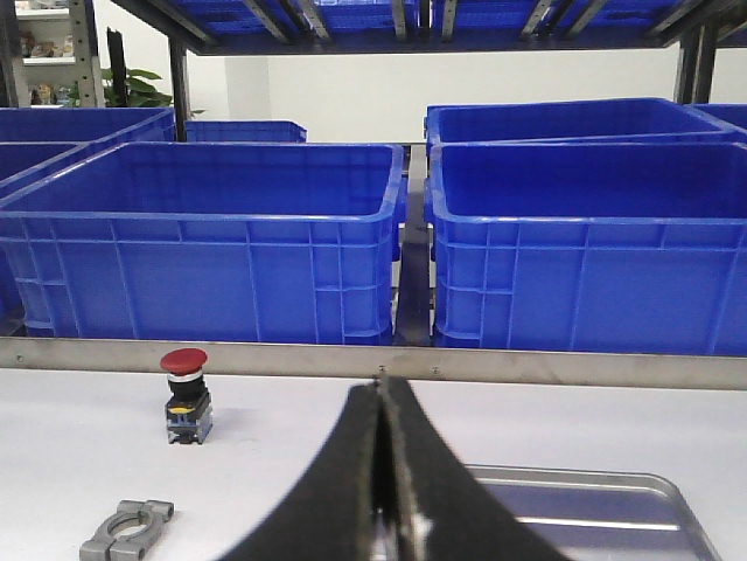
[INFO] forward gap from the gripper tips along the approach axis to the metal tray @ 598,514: 22.5 centimetres
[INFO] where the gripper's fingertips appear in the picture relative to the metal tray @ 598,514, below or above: Above
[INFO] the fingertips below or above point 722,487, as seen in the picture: Above
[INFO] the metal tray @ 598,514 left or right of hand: Right
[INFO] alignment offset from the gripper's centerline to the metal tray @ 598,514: 15.6 centimetres to the right; 23.5 centimetres down
